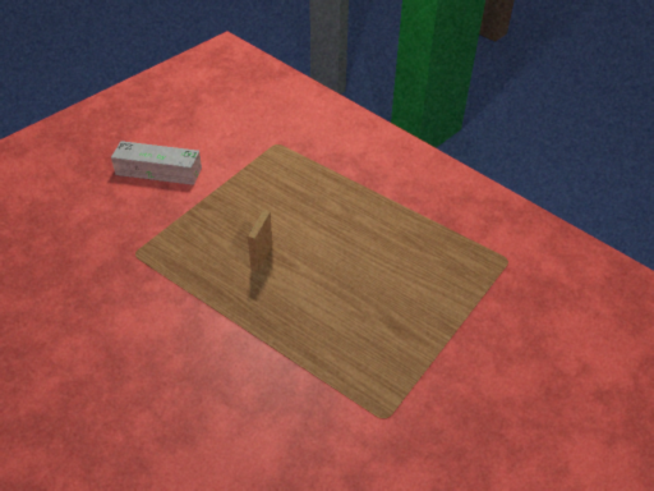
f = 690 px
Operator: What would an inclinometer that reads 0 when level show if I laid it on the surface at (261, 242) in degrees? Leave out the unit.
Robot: 90
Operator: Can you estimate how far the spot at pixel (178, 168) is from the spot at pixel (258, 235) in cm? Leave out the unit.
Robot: 21.5
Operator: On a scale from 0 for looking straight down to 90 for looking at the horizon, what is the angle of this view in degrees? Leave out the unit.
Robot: 43
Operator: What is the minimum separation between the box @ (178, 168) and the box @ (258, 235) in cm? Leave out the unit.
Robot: 16.7
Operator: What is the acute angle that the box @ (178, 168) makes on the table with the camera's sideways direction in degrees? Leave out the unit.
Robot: 10
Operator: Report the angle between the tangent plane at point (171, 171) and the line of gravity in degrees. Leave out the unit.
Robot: 1
